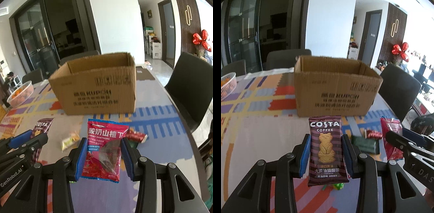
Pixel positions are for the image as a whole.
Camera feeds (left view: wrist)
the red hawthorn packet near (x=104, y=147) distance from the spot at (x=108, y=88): 16.0 cm.
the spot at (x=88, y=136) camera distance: 12.0 cm.
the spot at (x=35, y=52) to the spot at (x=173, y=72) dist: 209.6 cm.
